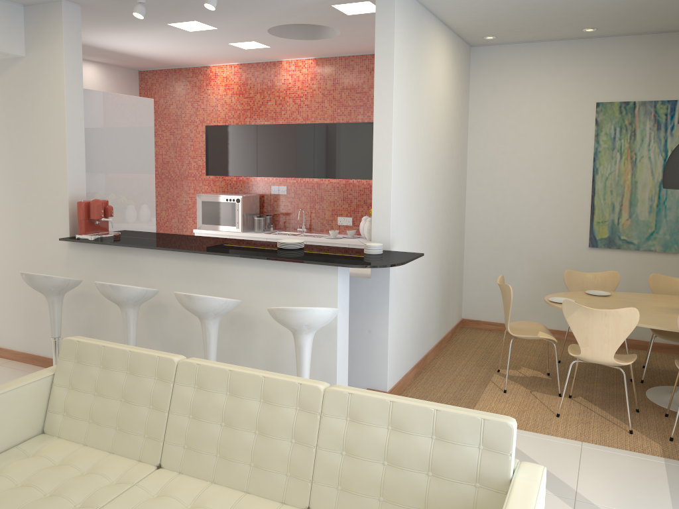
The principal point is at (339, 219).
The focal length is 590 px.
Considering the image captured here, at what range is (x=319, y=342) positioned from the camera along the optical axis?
409 centimetres

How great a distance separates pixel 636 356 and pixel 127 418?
3533 millimetres

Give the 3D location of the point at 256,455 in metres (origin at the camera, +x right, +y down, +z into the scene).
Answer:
(-0.36, 1.02, 2.54)

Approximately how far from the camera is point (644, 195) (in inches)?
233

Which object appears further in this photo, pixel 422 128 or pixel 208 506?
pixel 422 128

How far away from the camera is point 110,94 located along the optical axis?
18.3ft

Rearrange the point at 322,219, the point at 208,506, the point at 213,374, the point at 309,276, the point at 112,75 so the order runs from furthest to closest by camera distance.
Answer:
the point at 112,75
the point at 322,219
the point at 309,276
the point at 213,374
the point at 208,506

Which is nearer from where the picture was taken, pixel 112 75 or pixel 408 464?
pixel 408 464

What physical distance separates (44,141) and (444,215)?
3.75 meters

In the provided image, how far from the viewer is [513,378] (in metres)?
5.19

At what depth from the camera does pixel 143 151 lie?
19.8ft

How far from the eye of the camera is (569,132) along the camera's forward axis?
618cm

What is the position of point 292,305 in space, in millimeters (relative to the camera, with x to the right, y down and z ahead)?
(-331, 609, 4158)

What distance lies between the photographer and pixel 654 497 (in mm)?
3337

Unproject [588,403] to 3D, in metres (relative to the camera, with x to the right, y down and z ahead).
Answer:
(1.98, 1.46, 4.67)

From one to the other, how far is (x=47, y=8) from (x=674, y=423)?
5796 mm

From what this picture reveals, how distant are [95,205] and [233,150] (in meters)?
2.89

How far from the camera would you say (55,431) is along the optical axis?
9.92 ft

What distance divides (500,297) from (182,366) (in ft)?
15.1

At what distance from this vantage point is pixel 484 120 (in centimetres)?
654

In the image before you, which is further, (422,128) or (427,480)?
(422,128)

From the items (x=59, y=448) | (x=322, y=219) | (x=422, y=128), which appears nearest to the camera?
(x=59, y=448)

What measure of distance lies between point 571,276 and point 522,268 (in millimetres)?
972
